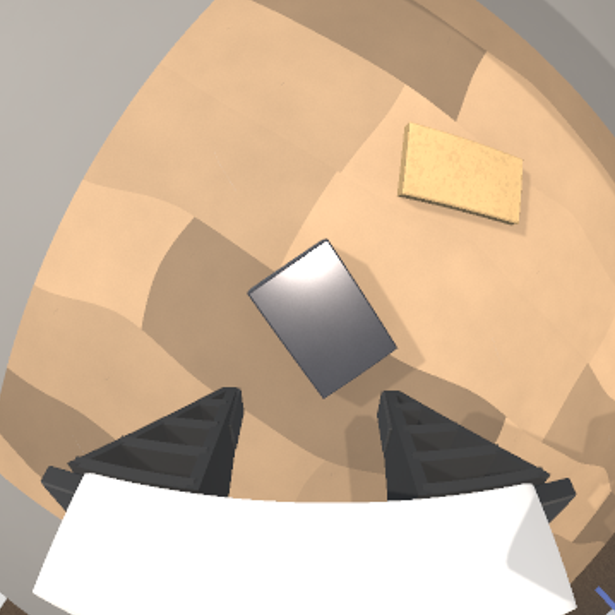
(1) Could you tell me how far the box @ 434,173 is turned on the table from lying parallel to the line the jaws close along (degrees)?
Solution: 8
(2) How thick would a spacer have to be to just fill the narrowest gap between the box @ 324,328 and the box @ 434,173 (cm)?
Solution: 3.7
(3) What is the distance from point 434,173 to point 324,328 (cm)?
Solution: 7.8
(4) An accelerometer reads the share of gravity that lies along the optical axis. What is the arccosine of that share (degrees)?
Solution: 11
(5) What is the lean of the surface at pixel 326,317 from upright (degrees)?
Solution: 90
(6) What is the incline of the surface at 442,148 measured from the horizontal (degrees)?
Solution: 0
